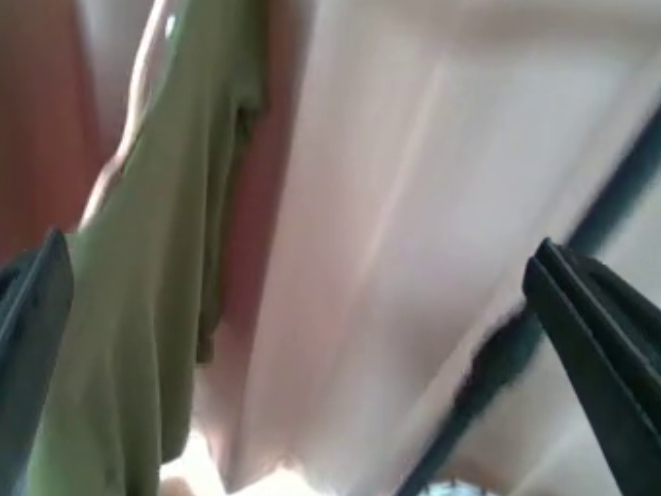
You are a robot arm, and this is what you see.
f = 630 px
**Question:** Where along the depth axis is pixel 343,142, counting from the camera?
**Answer:** about 0.626 m

**Question:** Length of the straight line joining pixel 564,47 and pixel 399,24?
**Answer:** about 0.131 m

**Question:** Work out whether pixel 611,364 or pixel 558,102 is the more distant one.
**Answer:** pixel 558,102

**Question:** the depth at pixel 399,24?
**Answer:** about 0.537 m

**Question:** How far is pixel 55,53 located from pixel 611,364?
**Answer:** about 0.582 m

**Question:** Find the depth of pixel 55,53.
**Answer:** about 0.571 m

**Question:** Are the camera and pixel 564,47 separated by more than 0.22 m? Return a boolean.
**Answer:** true

